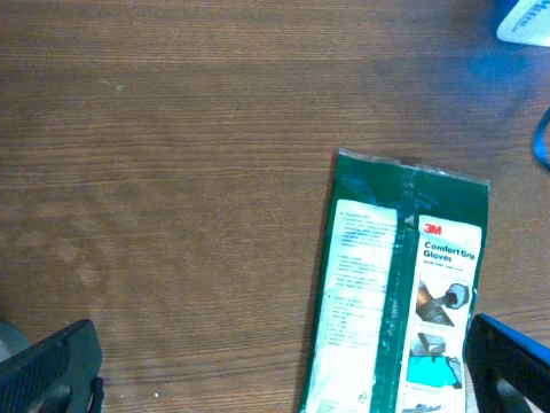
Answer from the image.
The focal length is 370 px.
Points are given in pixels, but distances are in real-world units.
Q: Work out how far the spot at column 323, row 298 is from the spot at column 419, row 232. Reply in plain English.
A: Roughly 9.8 centimetres in a straight line.
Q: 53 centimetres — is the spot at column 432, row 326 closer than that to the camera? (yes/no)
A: yes
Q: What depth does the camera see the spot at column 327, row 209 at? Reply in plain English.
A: Depth: 32.3 centimetres.
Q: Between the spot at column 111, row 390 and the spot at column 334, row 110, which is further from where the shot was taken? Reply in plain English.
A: The spot at column 334, row 110 is deeper.
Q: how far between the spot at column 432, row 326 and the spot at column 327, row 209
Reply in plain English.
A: Looks like 12.8 centimetres.
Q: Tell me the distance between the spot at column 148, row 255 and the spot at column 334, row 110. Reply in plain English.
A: Just about 20.4 centimetres.
